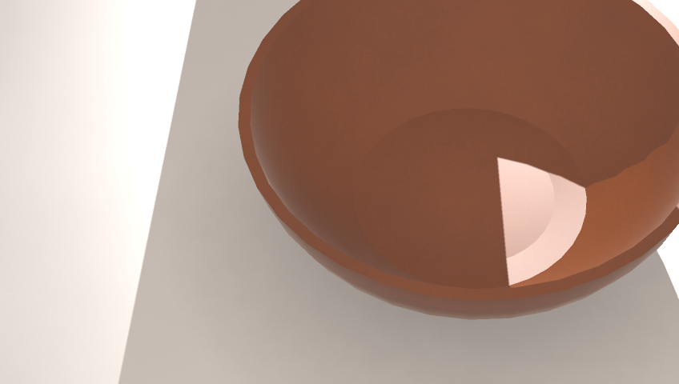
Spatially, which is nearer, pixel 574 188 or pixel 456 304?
pixel 456 304

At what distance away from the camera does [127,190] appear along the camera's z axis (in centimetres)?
36.0

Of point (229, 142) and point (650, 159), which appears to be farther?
point (229, 142)

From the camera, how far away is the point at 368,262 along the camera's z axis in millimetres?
330

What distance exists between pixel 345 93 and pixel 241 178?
1.48 inches

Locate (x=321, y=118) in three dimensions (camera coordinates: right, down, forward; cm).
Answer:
(-0.5, -2.0, 35.2)

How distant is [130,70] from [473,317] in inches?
5.80

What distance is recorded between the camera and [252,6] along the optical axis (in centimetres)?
40.4

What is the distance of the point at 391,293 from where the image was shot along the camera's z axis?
290mm

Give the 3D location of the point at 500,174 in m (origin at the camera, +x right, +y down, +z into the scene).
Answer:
(0.044, -0.005, 0.352)

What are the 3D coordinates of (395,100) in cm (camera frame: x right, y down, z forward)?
(1.6, -2.6, 36.5)

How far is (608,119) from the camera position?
1.148 ft

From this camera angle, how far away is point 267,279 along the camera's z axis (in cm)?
33.9

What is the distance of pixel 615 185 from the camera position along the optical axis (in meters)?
0.341

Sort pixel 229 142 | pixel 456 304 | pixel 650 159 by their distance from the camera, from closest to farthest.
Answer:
pixel 456 304
pixel 650 159
pixel 229 142

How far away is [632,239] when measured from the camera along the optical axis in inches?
12.51

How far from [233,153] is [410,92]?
0.175ft

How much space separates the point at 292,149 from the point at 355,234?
28mm

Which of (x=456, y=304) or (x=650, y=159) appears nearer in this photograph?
(x=456, y=304)

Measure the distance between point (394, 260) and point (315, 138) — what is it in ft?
0.134

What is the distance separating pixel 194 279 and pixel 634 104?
126 millimetres

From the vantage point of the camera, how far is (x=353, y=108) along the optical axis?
35.9cm

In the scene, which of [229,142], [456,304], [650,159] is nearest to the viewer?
[456,304]
